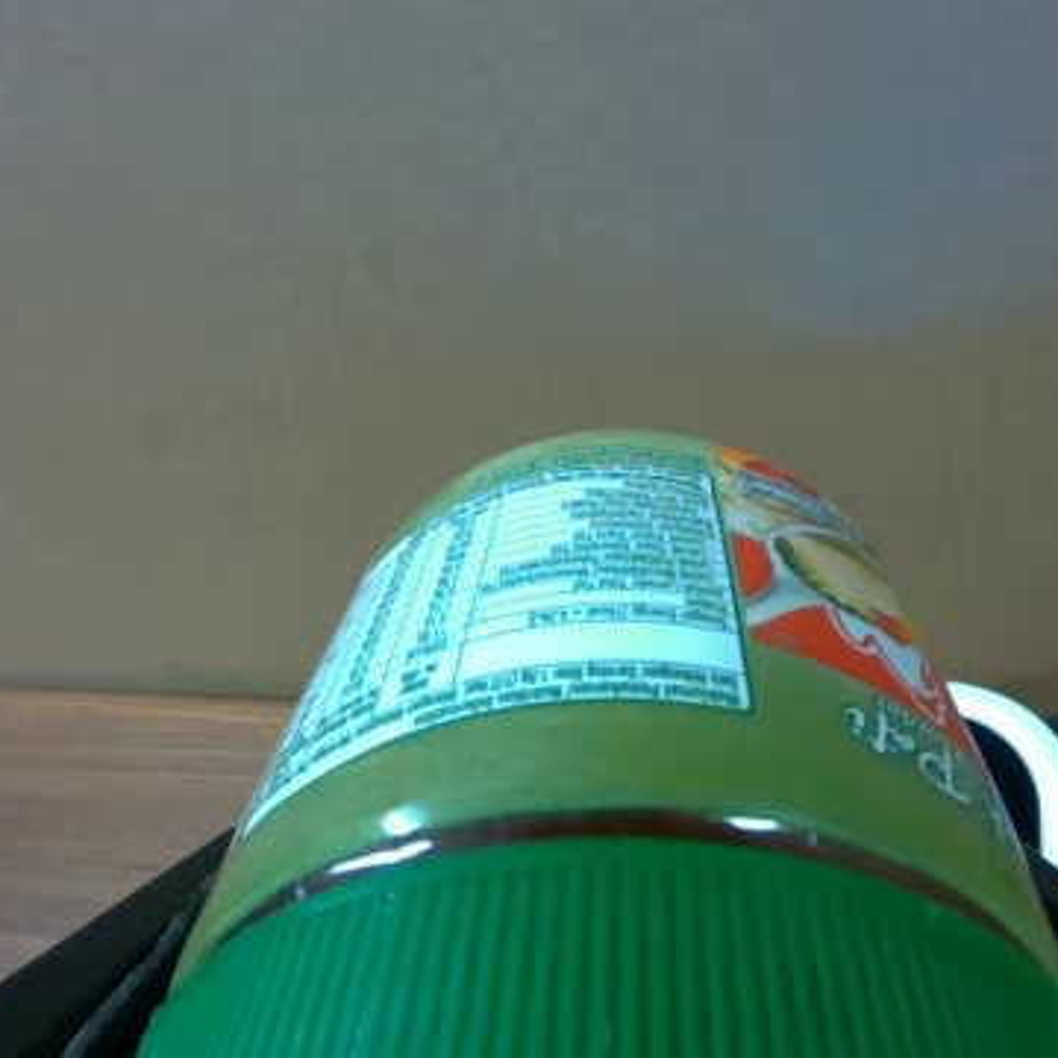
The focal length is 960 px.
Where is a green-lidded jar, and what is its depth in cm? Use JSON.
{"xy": [624, 836], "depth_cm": 5.7}
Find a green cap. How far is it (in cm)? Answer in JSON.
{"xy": [574, 944], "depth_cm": 5.1}
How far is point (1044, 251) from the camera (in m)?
0.181
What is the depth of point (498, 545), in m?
0.084
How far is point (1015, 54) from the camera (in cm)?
16.1
